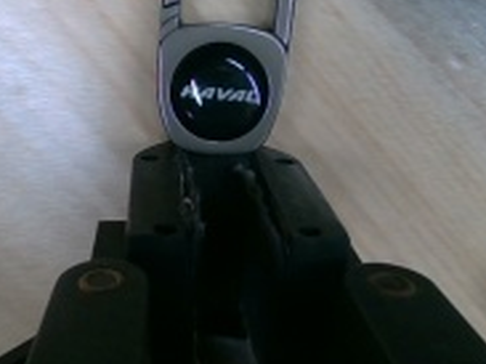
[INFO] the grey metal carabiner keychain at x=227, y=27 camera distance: 7.9 cm
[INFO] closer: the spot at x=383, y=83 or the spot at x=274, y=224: the spot at x=274, y=224
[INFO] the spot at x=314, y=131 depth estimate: 10.8 cm
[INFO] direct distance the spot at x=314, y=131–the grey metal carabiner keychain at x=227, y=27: 3.5 cm
